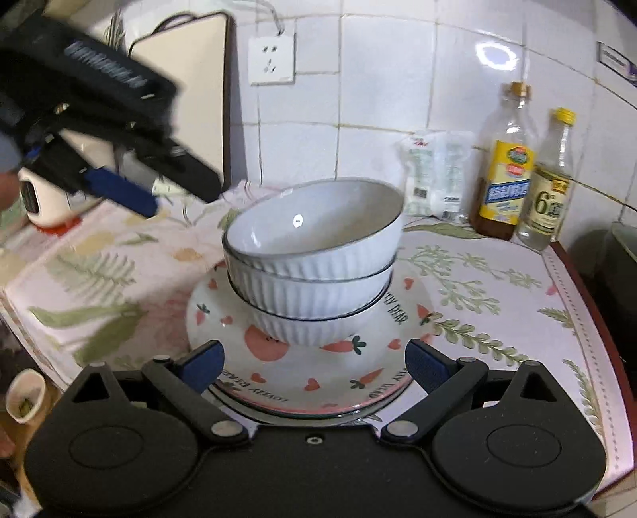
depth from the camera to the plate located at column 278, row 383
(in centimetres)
20.0 cm

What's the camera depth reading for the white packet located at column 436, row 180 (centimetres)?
42.2 cm

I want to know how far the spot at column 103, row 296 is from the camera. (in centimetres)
30.6 cm

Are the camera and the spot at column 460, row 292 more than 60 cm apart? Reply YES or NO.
NO

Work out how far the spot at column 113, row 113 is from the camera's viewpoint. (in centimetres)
8.1 cm

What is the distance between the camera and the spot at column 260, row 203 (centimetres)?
22.8 cm

